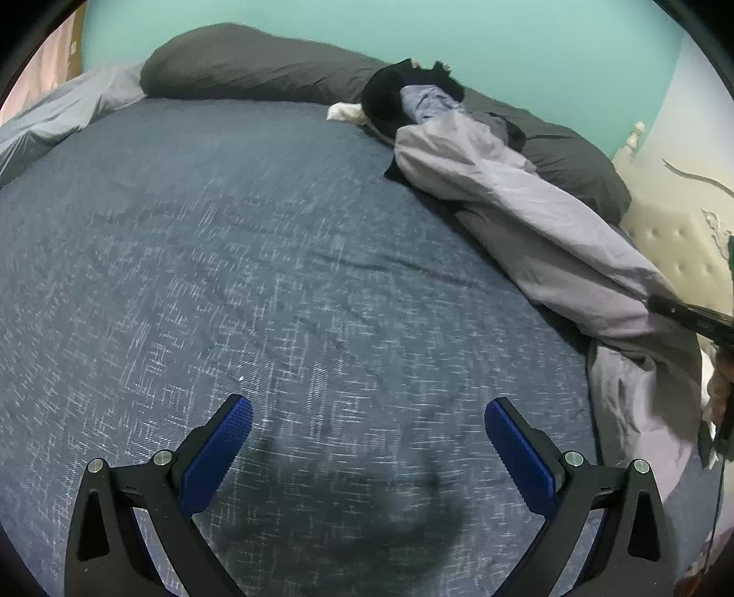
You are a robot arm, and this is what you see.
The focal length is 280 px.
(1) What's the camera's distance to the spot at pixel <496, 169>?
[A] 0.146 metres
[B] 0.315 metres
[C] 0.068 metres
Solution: B
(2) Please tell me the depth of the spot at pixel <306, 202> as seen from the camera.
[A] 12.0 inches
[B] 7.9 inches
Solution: A
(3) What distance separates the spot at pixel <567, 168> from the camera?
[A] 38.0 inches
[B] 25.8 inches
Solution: B
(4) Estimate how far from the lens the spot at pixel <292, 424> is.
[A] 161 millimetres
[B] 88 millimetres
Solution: A
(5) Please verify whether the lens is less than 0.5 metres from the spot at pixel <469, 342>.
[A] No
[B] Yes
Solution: B
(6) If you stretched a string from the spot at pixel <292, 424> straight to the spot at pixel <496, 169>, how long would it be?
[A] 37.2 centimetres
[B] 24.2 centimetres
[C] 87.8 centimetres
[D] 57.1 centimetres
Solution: A
